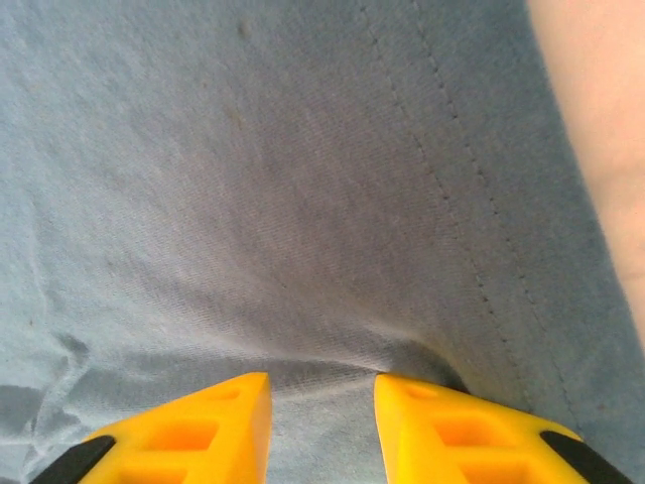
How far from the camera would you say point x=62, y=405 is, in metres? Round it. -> ~0.14 metres
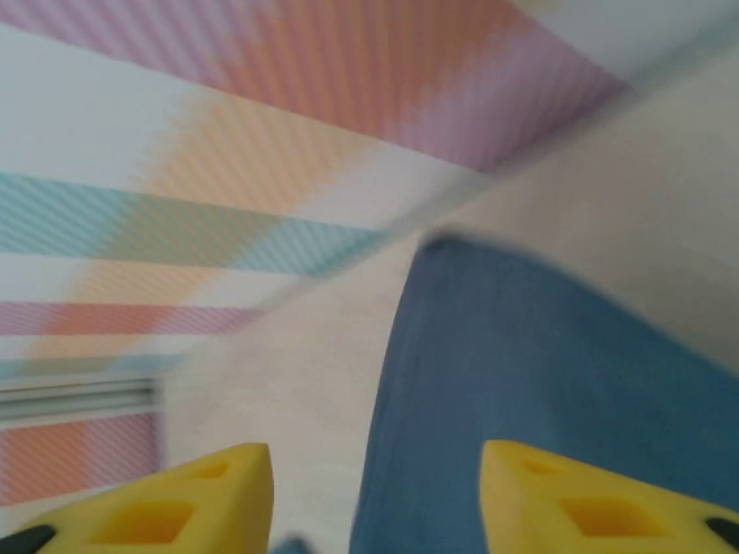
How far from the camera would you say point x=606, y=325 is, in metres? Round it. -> ~0.24 metres
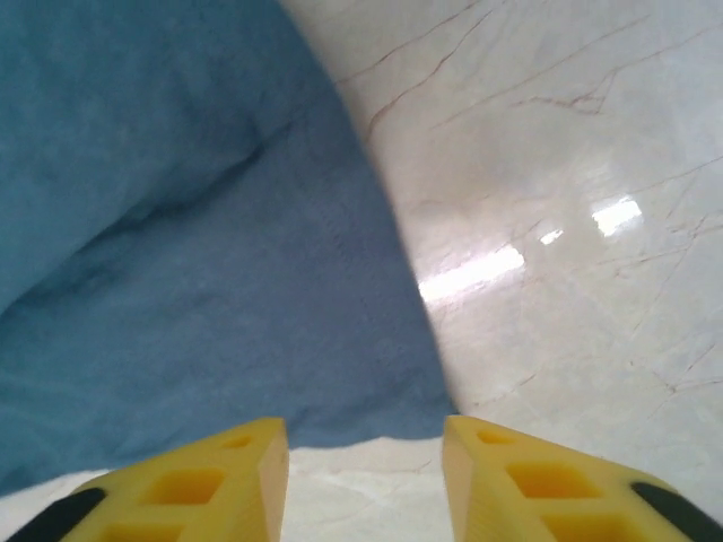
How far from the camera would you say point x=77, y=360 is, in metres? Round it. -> ~0.18 metres
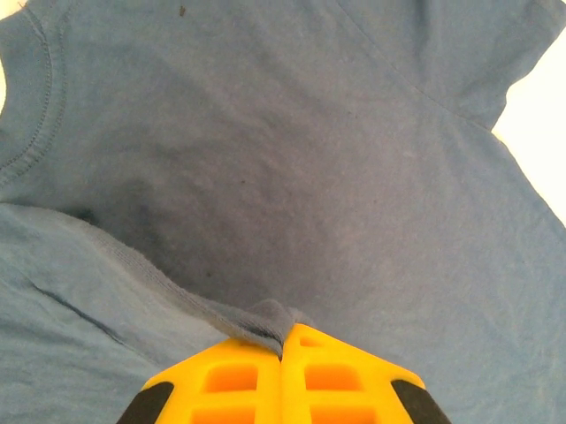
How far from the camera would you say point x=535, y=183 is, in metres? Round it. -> ~0.28 metres
